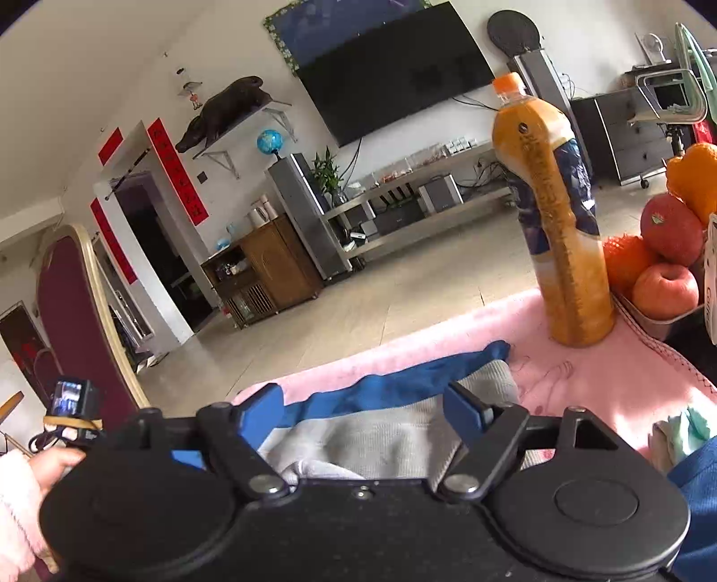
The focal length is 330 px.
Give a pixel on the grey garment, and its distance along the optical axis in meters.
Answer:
[381, 439], 0.353 meters

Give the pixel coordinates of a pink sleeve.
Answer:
(22,492)

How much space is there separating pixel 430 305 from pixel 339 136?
4.631 feet

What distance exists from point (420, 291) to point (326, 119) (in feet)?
4.615

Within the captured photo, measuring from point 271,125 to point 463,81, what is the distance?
140.4cm

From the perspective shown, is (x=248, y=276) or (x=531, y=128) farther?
(x=248, y=276)

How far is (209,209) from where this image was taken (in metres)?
2.521

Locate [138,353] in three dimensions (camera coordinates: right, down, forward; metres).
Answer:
(-2.953, 0.594, 3.541)

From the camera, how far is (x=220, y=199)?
2.465 meters

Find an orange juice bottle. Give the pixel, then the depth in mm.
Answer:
[556,223], 270 mm

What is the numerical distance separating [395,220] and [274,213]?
879mm

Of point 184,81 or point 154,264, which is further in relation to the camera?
point 154,264

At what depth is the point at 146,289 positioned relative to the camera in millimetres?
3143

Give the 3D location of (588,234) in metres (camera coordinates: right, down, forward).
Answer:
(0.215, -0.071, 0.262)

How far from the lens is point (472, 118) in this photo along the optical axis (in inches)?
74.42

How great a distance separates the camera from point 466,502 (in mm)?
51

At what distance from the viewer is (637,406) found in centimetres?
22.3

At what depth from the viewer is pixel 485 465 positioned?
0.061 metres

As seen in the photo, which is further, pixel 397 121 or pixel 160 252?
pixel 160 252

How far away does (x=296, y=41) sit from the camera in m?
1.777
